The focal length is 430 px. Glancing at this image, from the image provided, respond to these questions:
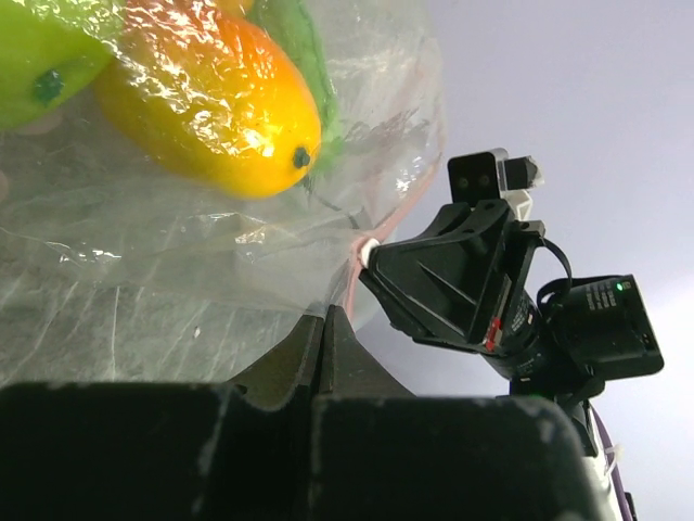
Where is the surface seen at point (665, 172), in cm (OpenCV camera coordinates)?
(51.3, -14.6, 67.3)

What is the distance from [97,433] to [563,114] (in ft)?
2.71

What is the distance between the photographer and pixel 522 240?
10.83 inches

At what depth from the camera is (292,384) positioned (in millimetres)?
79

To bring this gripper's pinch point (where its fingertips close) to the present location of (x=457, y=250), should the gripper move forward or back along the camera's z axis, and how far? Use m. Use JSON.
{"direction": "forward", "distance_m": 0.105}

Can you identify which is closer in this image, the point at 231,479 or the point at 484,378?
the point at 231,479

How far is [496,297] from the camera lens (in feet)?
0.82

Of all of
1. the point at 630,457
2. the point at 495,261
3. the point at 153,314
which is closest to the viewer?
the point at 495,261

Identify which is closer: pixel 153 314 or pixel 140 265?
pixel 140 265

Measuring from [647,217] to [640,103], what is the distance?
186 mm

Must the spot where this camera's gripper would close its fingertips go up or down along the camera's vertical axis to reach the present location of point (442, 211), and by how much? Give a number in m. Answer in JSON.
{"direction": "up", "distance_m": 0.056}

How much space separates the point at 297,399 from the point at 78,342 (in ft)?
0.72

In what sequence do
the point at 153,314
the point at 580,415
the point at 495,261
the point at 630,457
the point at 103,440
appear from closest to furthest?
1. the point at 103,440
2. the point at 495,261
3. the point at 153,314
4. the point at 580,415
5. the point at 630,457

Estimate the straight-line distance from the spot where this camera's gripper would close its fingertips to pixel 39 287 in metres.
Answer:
0.16

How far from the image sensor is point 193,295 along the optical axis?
33.0cm

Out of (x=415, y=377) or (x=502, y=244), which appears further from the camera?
(x=415, y=377)

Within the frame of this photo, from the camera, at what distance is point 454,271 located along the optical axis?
0.25 metres

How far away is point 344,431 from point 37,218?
0.744 feet

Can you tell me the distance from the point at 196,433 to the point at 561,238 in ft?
2.56

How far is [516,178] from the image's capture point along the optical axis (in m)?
0.31

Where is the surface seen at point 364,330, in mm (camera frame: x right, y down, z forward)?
(37, 128, 809)

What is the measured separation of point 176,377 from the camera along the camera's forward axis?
33.1 cm

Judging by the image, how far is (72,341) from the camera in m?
0.23

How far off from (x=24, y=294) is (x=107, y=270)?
4.9 cm

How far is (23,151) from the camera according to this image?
18.8 cm

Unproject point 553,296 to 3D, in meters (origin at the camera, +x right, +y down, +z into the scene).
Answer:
(0.151, 0.024, 0.306)

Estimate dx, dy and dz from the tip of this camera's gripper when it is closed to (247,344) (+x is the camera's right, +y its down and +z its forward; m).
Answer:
(-0.096, 0.067, 0.293)
